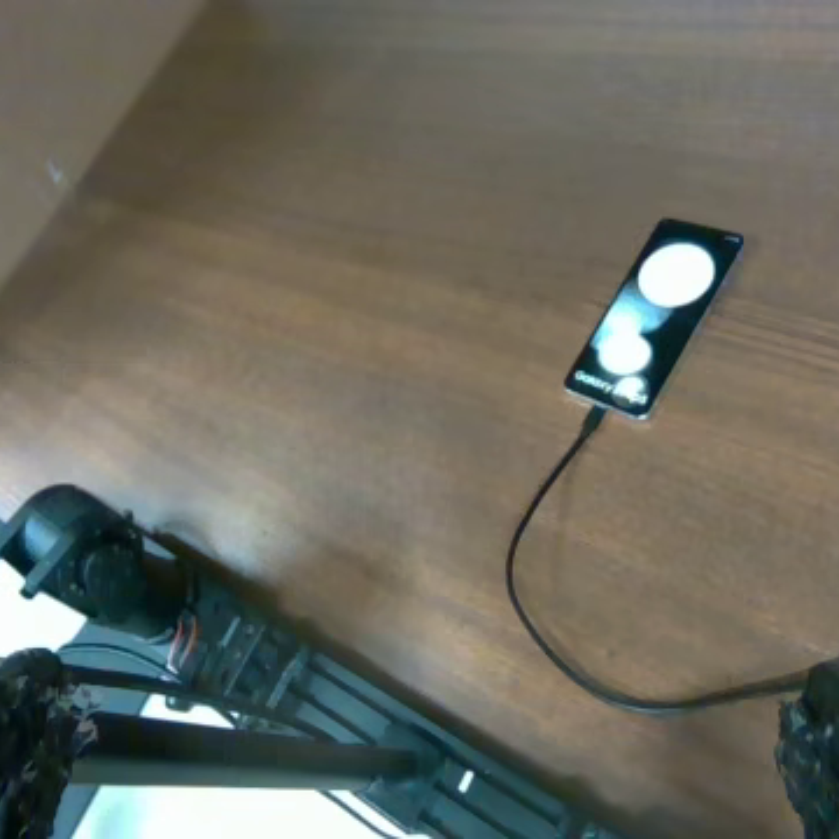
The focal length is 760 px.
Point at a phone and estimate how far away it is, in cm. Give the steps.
Location: (681, 269)
Endpoints: (617, 292), (690, 333)
Apparent size = √((690 − 617)² + (333 − 292)²) = 84 px
Physical size ≈ 6.7 cm
Depth = focal length × physical size ÷ apparent size = 760 × 6.7 ÷ 84 = 60.6 cm
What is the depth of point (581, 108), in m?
0.71
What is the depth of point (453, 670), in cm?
52.2
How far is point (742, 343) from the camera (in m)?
0.54
